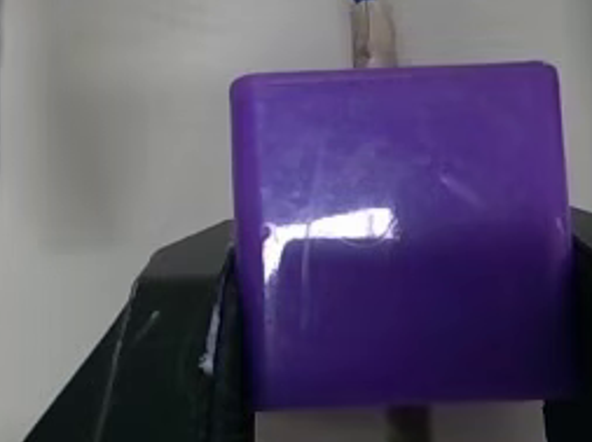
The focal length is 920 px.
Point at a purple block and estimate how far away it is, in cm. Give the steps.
Pixel: (401, 192)
Endpoints: (236, 243), (570, 229)
Size in the image = sqrt((570 - 236)**2 + (243 - 229)**2) = 334 px
True size ~ 2.9 cm
Distance from the camera = focal length * true size / size in the image = 920 * 2.9 / 334 = 8.0 cm
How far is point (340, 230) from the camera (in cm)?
7.9
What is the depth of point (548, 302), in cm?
7.7
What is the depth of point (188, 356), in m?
0.07
